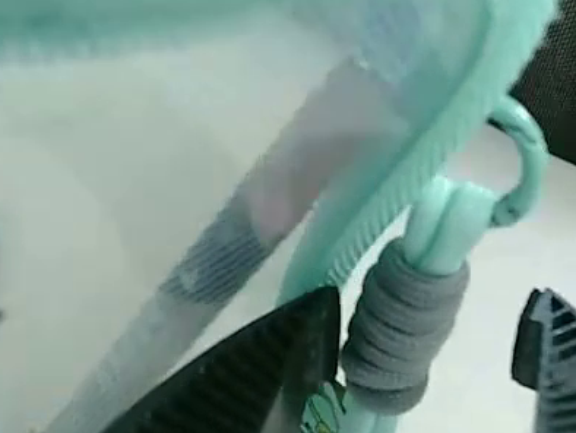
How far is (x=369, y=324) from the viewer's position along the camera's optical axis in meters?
0.13

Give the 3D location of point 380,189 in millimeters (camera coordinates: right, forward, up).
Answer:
(17, 119, 5)

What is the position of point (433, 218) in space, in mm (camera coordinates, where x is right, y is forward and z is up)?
(27, 120, 0)

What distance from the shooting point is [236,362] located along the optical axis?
0.356 ft

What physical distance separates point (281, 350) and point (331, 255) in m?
0.03

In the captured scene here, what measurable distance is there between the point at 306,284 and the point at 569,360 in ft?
0.18

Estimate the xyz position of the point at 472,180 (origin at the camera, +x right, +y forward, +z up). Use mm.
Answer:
(111, 386, 21)

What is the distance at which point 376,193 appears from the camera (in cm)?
12.0

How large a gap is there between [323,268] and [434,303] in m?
0.02

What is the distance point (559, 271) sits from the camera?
0.34 metres

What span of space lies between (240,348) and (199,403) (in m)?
0.01

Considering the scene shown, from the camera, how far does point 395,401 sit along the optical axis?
13.6 centimetres

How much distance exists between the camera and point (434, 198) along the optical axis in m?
0.12

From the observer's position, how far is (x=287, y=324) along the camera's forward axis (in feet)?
0.39

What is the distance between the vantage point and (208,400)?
0.328 feet

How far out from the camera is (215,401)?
100mm

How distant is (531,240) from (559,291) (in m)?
0.04
